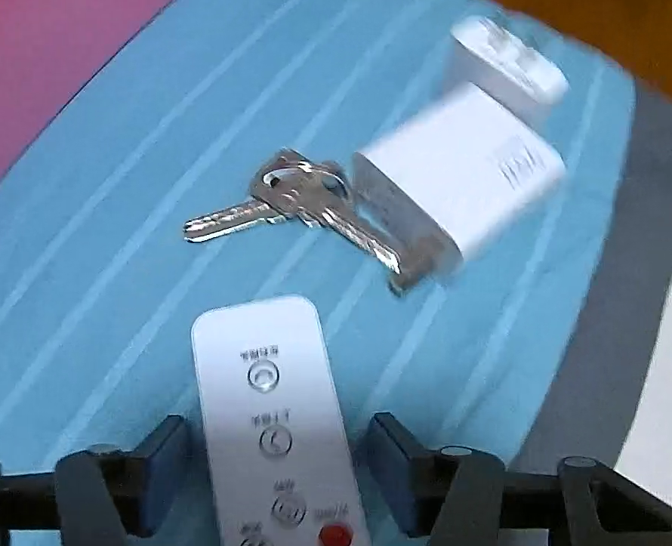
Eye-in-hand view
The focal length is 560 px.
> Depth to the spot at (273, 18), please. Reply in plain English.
Relative to the camera, the spot at (273, 18) sits at a depth of 25.8 centimetres.
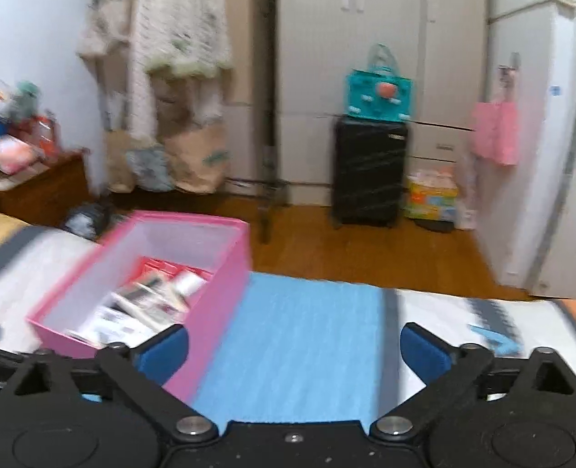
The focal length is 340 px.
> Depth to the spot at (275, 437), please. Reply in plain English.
Relative to the camera, the spot at (275, 437) sits at a depth of 5.3 centimetres.
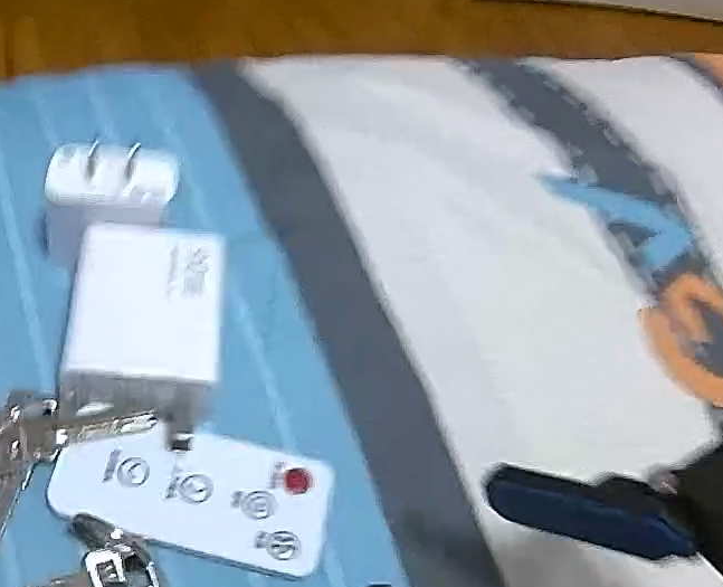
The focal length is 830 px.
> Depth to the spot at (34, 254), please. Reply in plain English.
Relative to the camera, the spot at (34, 254) sits at a depth of 28.9 centimetres.
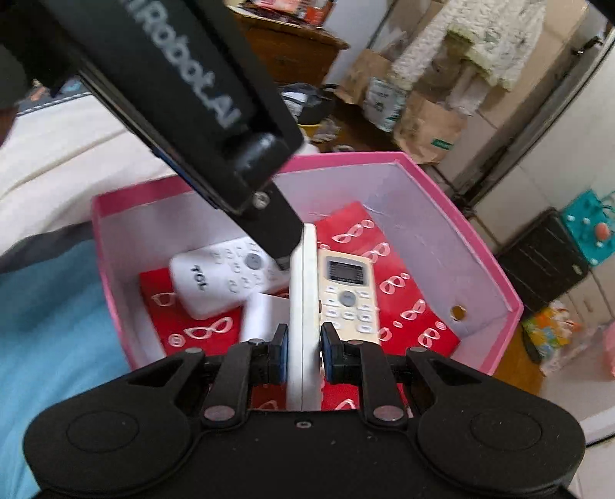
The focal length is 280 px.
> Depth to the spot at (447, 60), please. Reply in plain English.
Relative to the camera, the spot at (447, 60) sits at a depth of 106.6 centimetres.
